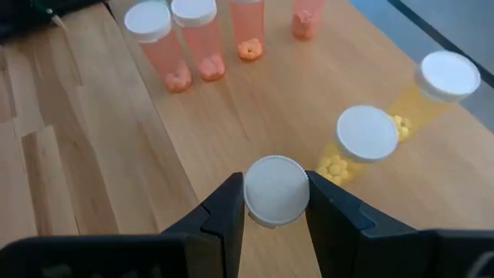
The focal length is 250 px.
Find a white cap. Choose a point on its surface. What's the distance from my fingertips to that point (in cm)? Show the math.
Where the fingertips would meet: pixel (275, 181), depth ≈ 10.9 cm
White cap: pixel (277, 181), depth ≈ 9.5 cm
Forward = object depth - fingertip depth = 9.5 - 10.9 = -1.4 cm
Right of the fingertips ≈ -0.1 cm
Down from the fingertips ≈ -0.2 cm
Distance = √(forward² + right² + down²) = √((-1.4)² + (-0.1)² + (-0.2)²) = 1.4 cm
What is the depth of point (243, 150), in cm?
17.4
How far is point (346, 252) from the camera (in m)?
0.065
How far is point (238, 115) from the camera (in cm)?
18.5
